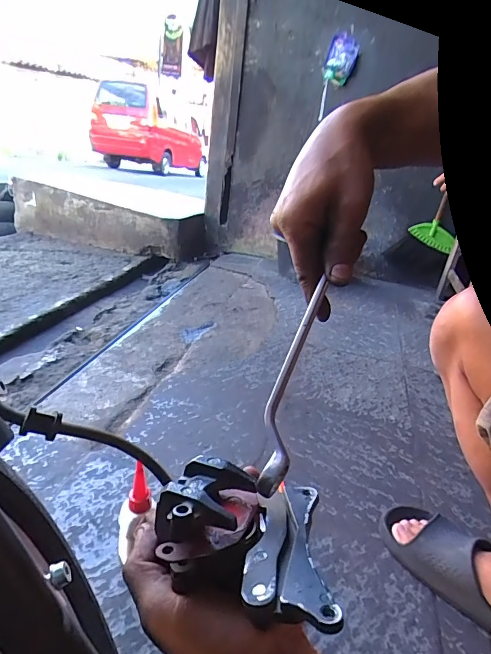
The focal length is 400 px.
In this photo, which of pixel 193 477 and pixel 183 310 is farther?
pixel 183 310

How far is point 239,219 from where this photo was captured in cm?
185.1

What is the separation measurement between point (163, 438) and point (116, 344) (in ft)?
1.399

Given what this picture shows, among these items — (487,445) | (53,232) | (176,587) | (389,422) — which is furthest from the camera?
(53,232)

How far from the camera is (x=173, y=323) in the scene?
1.256 metres

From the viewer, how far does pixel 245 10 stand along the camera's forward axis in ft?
5.324

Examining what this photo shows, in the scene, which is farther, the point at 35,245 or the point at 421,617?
the point at 35,245

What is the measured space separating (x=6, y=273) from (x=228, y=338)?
3.299ft

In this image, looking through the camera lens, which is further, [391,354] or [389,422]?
[391,354]

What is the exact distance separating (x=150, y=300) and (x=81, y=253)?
66.7cm

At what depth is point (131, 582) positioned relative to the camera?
245 millimetres

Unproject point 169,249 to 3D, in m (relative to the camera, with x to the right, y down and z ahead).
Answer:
(-0.342, -0.347, 1.795)

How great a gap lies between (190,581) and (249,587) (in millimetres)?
45

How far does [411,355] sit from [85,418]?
0.896 m

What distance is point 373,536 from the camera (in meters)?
0.649

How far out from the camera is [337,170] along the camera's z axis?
30.0 cm

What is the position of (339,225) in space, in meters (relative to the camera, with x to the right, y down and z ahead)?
(0.071, -0.077, 0.303)

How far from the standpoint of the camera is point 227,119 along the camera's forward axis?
1.756 meters

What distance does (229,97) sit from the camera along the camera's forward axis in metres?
1.724

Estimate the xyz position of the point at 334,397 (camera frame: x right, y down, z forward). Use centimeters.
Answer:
(21.4, 17.1, 97.0)

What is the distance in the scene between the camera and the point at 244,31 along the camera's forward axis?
64.48 inches

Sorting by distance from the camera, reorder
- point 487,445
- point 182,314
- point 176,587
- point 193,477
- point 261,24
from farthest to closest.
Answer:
point 261,24
point 182,314
point 487,445
point 193,477
point 176,587

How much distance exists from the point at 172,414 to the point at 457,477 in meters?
0.579
